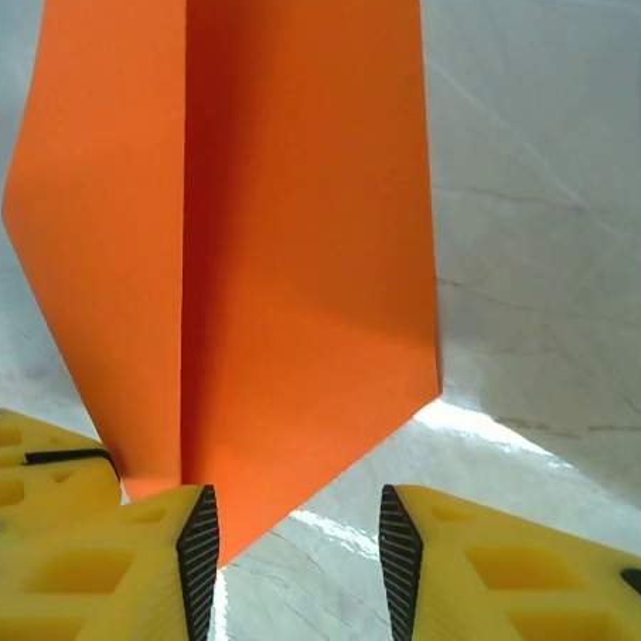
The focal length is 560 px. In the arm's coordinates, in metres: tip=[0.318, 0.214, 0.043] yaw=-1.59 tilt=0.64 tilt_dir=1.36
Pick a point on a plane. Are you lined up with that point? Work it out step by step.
Plane: pixel (266, 217)
Spot straight below the gripper: (389, 425)
Error right in the picture ≈ -0.030 m
Error up in the picture ≈ 0.041 m
Picture right, in the arm's axes = (cos(yaw), sin(yaw)) = (cos(-1.59), sin(-1.59)) = (-0.019, -1.000)
Picture up, in the arm's axes = (-sin(yaw), cos(yaw)) = (1.000, -0.019)
Move = error right × picture right + error up × picture up = -0.030 × (-0.019, -1.000) + 0.041 × (1.000, -0.019) = (0.042, 0.029) m
Target = tip + move = (0.318, 0.214) + (0.042, 0.029) = (0.360, 0.243) m
Distance to move = √(0.042² + 0.029²) = 0.051 m
Lined up (within 0.02 m)? 0.051 ≥ 0.02, so no
